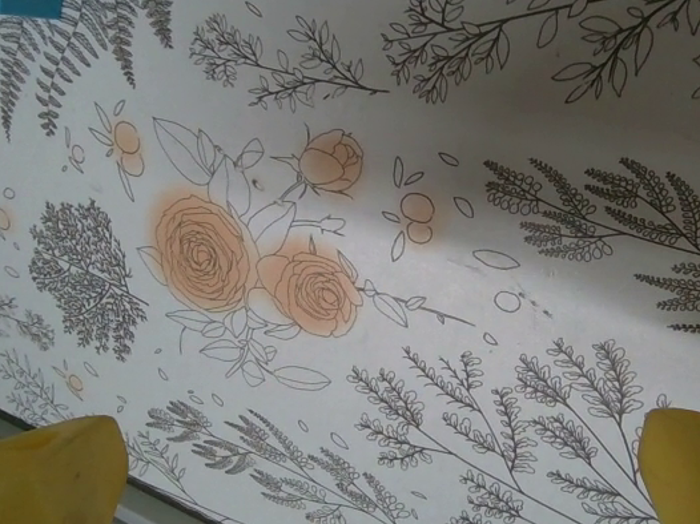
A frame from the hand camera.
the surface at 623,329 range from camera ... 0.118 m
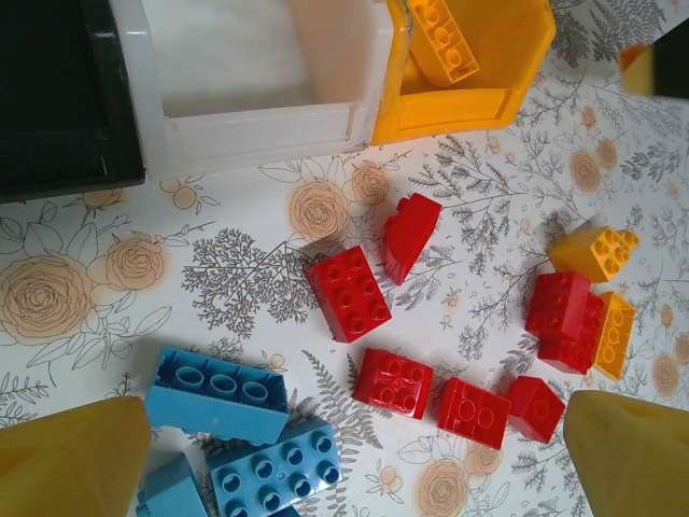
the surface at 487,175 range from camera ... 0.321 m
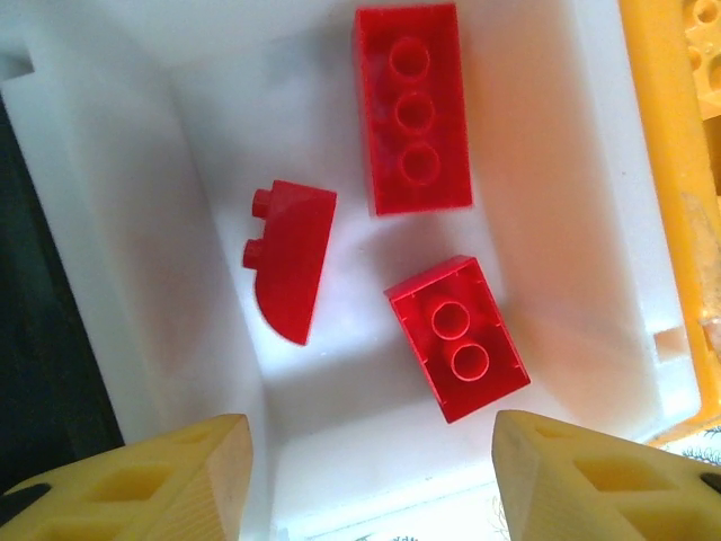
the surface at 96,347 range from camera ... 0.086 m
